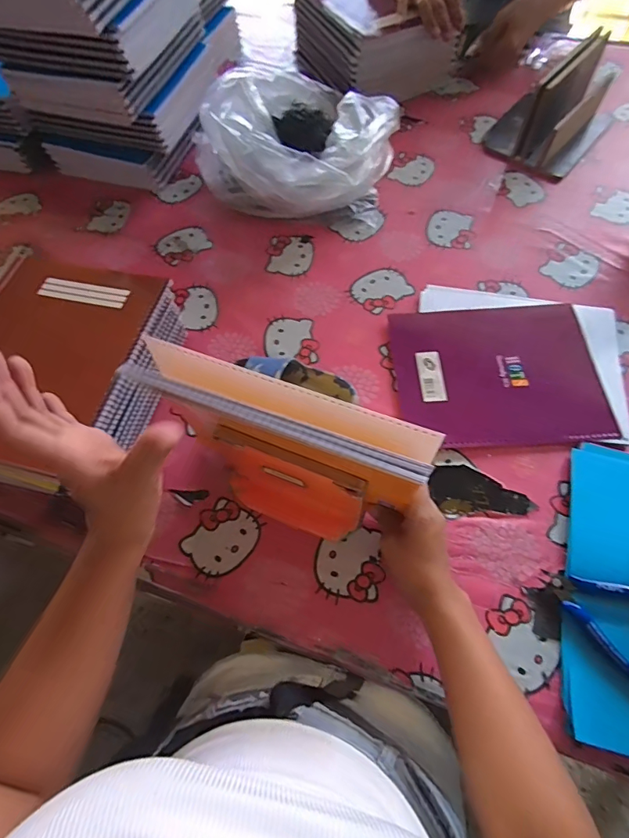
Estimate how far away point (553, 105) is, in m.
0.66
